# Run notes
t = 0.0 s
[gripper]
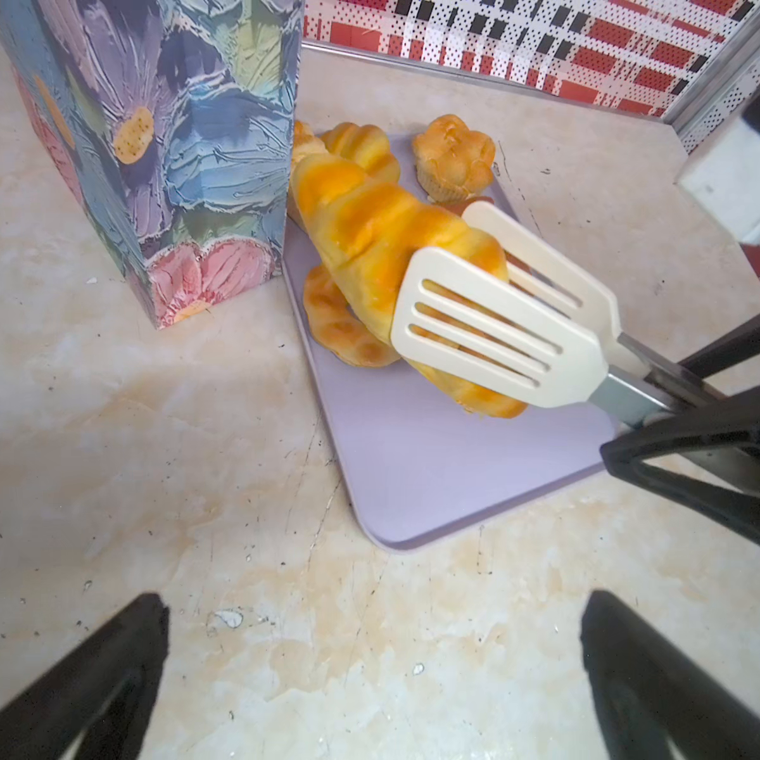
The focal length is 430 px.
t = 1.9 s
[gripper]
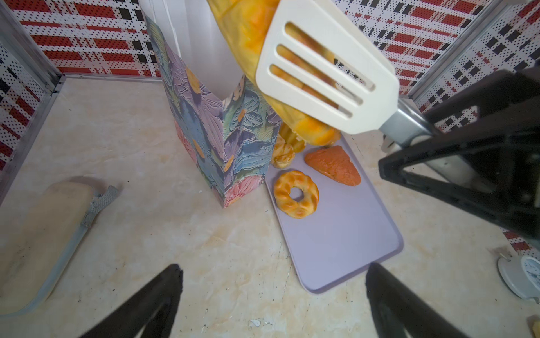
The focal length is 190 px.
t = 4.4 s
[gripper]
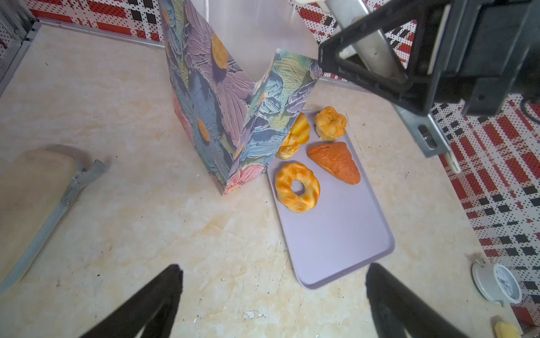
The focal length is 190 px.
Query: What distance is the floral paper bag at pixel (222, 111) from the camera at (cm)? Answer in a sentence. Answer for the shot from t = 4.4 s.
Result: The z-distance from the camera to the floral paper bag at pixel (222, 111) is 21.3 cm.
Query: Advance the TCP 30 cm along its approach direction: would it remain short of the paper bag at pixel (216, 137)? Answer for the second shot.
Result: Nope.
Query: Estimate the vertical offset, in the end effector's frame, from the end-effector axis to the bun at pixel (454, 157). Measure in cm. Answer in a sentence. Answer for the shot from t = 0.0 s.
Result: In the end effector frame, the vertical misalignment between the approach axis and the bun at pixel (454, 157) is 7.8 cm up.
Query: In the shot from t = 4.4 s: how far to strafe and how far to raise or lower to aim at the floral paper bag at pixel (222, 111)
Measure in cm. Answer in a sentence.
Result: To line the gripper up with the floral paper bag at pixel (222, 111), it should move 5.6 cm left and 4.5 cm up.
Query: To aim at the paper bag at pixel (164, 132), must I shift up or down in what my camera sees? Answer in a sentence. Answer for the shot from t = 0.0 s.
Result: Aiming the end effector at the paper bag at pixel (164, 132) requires, in the camera image, a move up.
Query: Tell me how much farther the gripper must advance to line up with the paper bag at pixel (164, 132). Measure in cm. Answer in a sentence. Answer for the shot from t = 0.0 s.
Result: Depth-wise, along the approach, the paper bag at pixel (164, 132) lies in front of the fingers by 17.5 cm.
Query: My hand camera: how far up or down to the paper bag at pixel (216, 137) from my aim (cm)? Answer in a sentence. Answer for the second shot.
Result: The vertical component of the paper bag at pixel (216, 137)'s offset from the gripper axis, in the wrist image, is 1.4 cm up.
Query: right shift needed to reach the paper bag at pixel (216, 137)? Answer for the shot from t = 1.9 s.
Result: Nope.
